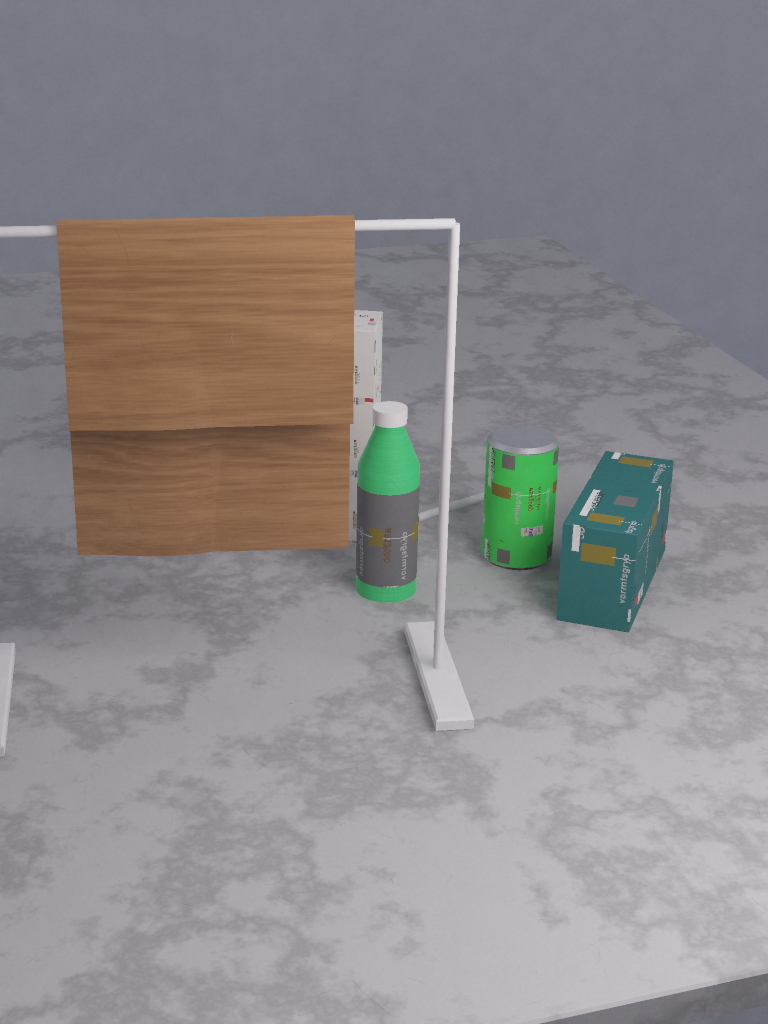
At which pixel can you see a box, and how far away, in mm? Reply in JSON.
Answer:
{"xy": [614, 541], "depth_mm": 1451}

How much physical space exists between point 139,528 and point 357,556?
26.7 cm

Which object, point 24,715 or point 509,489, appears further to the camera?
point 509,489

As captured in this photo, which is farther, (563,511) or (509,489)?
(563,511)

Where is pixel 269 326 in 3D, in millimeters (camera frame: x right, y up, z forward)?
(-83, 135, 1245)

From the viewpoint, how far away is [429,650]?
1.421m

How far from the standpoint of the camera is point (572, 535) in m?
1.461

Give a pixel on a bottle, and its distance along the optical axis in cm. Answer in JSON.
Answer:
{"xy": [387, 509], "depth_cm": 148.5}

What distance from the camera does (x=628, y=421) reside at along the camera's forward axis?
1.935 m

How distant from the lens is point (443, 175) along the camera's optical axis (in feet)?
13.004

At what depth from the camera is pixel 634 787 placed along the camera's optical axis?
1.264m

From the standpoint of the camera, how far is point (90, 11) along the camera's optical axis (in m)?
3.734

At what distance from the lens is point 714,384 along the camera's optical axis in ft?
6.727

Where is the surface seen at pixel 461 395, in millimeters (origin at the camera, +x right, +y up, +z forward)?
(90, 136, 1999)

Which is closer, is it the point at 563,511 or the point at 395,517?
the point at 395,517

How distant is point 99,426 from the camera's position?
1260 millimetres

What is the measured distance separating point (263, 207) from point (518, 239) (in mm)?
1450

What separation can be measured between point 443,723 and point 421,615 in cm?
19.3

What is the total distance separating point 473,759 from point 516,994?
0.866 ft
